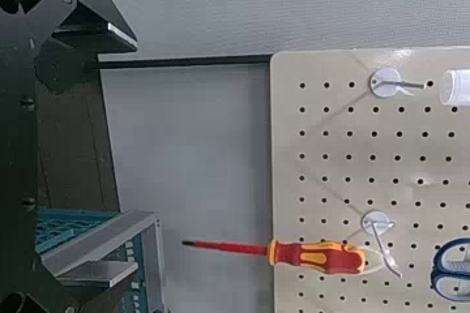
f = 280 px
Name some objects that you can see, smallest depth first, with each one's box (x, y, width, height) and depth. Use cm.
- red and yellow screwdriver: [183, 240, 185, 34]; 28.5 cm
- white pegboard hook: [369, 68, 58, 30]; 32.1 cm
- white pegboard hook: [360, 210, 42, 68]; 35.9 cm

